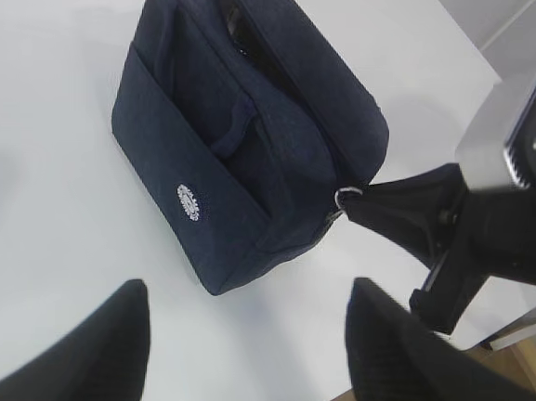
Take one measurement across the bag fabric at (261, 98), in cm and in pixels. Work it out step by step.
Actual size ≈ 21.4 cm
Opposite edges: (137, 172), (336, 54)
Size in the image = sqrt((336 - 137)^2 + (172 - 54)^2) = 231 px
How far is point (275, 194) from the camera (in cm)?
30.4
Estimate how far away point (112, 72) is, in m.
0.508
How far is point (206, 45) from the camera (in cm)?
31.8
